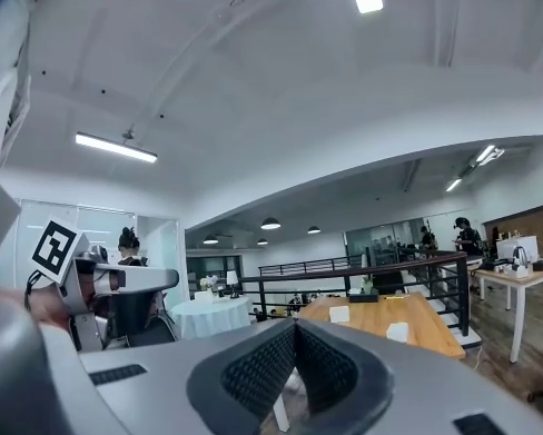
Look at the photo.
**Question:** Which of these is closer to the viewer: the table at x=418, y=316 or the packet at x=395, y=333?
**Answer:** packet

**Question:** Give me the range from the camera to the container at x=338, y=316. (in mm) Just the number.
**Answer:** 915

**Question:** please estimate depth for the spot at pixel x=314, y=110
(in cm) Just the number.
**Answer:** 230.1

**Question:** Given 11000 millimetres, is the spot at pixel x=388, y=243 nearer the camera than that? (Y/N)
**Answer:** Y

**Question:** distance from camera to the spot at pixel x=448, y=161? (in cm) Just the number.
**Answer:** 326.0

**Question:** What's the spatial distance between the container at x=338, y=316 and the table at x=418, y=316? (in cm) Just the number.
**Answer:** 51.0

